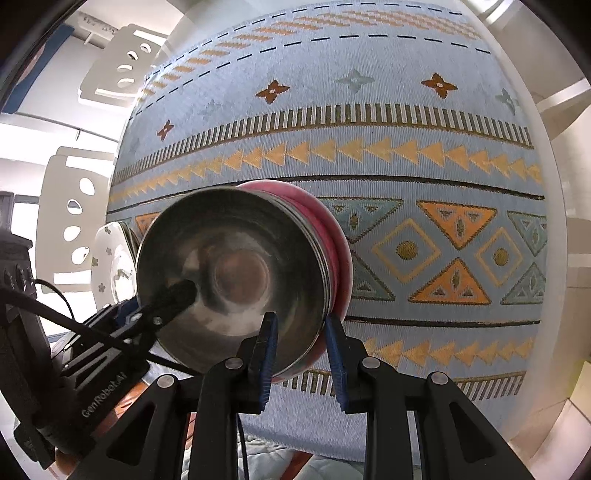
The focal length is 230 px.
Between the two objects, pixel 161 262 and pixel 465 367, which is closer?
pixel 161 262

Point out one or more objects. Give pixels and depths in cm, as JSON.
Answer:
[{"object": "desk", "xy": [461, 155], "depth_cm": 15.9}, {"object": "woven cloth", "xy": [406, 206], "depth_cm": 18.2}, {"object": "pink bowl", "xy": [337, 250], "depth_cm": 13.8}]

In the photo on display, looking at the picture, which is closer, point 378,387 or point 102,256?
point 378,387

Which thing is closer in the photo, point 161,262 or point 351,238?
point 161,262

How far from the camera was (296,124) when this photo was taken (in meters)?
0.213

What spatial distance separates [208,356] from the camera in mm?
136

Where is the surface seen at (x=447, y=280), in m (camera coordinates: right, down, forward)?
(0.132, 0.016, 0.171)

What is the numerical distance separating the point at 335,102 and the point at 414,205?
0.452ft

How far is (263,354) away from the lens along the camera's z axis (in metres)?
0.085

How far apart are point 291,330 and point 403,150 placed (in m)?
0.185

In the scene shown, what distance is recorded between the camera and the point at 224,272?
0.477ft

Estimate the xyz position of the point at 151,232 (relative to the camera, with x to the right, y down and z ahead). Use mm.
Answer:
(-83, -17, 110)

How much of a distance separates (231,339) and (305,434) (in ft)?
0.567

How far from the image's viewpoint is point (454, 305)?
0.552 feet

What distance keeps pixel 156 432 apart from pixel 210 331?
0.350ft

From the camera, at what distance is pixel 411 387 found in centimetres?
6.6

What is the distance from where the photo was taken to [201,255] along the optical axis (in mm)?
136

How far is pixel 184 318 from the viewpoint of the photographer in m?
0.137
